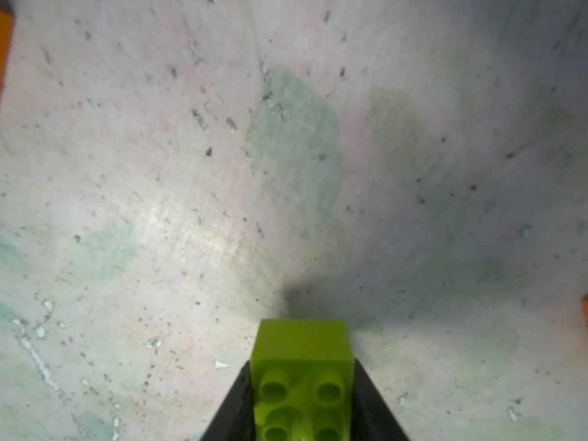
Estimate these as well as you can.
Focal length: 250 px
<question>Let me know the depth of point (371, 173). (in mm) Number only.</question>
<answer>85</answer>
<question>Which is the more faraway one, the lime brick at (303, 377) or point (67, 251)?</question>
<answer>point (67, 251)</answer>
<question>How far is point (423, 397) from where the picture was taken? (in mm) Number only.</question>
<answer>120</answer>
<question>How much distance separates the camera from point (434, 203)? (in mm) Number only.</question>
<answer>88</answer>
